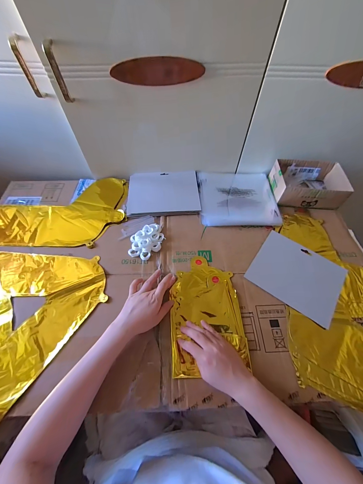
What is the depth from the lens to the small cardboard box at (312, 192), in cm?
60.6
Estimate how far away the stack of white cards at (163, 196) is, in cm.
61.3
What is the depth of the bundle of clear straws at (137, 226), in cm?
54.1
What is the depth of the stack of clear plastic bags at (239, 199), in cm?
61.4
